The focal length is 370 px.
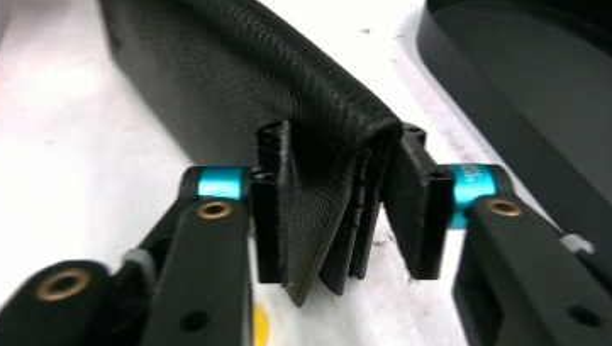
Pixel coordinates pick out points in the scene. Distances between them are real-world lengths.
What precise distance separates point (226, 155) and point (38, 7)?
0.262m

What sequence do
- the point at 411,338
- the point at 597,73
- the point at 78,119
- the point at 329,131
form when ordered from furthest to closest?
the point at 597,73, the point at 78,119, the point at 411,338, the point at 329,131

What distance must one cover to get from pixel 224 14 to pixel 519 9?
0.283 m

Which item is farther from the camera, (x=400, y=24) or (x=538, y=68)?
(x=400, y=24)

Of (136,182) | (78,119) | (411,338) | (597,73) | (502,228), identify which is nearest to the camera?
(502,228)

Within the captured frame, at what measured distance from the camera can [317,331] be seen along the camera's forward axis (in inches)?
5.51

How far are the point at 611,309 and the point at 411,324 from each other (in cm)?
10.0

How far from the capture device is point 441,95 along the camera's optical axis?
22.8 cm

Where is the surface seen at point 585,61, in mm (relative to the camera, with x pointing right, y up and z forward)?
(194, 77, 253)

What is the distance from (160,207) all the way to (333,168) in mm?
113

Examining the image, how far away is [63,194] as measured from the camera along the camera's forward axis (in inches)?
7.07

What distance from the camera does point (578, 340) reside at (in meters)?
0.046

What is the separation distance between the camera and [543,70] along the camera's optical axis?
246 mm

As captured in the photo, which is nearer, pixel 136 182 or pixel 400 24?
pixel 136 182

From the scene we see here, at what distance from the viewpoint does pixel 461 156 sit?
196 millimetres

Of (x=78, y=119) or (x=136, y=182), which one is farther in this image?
(x=78, y=119)

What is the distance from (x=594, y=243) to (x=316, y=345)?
0.123 metres

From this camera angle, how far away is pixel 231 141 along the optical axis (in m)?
0.145

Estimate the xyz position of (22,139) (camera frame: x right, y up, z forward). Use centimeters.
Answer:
(-15.6, 1.8, 20.3)

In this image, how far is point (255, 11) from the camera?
11.1 cm

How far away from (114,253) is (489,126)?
0.196m

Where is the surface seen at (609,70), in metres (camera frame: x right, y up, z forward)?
(0.205, 0.069, 0.246)

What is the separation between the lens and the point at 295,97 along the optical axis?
0.097 m
